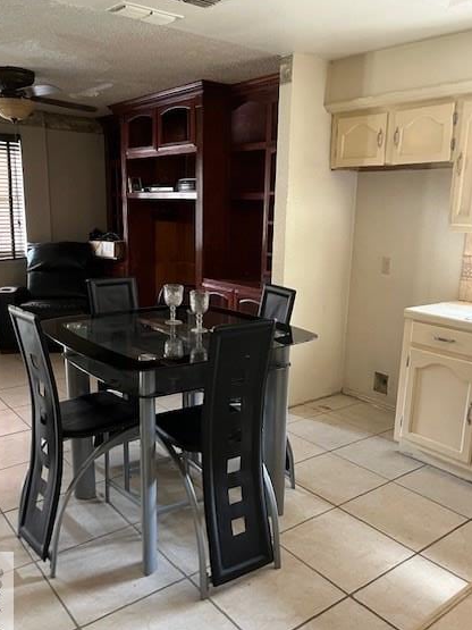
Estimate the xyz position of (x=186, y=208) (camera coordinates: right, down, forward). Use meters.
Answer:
(-0.50, -1.08, 5.46)

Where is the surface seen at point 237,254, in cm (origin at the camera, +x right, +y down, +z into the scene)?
(1, -51, 456)

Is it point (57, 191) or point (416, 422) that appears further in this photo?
point (57, 191)

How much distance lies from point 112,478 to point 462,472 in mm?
1918

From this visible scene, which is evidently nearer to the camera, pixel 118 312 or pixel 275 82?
pixel 118 312

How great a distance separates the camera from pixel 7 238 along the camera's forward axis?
5.72m

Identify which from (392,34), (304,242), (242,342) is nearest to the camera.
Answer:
(242,342)

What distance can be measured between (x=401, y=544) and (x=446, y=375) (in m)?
1.00

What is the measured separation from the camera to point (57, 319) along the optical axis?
9.23 feet

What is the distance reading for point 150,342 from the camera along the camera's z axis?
240 centimetres

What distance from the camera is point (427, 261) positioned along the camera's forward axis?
3580 millimetres

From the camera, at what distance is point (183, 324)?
280 centimetres

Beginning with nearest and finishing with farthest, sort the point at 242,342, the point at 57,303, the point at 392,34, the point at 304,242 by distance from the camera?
1. the point at 242,342
2. the point at 392,34
3. the point at 304,242
4. the point at 57,303

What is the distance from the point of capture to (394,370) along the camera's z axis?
3874mm

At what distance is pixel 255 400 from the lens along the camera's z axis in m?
2.04

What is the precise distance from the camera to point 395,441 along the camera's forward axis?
3.39 meters

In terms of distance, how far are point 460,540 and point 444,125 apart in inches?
85.2

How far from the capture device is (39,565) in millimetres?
2163

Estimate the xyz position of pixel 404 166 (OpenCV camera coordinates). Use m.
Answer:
(1.06, -0.93, 3.43)

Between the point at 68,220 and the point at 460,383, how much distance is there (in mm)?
4636

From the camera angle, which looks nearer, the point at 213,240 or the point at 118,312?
the point at 118,312

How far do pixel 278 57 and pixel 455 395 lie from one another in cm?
232

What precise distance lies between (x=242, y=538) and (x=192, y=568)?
0.27 metres
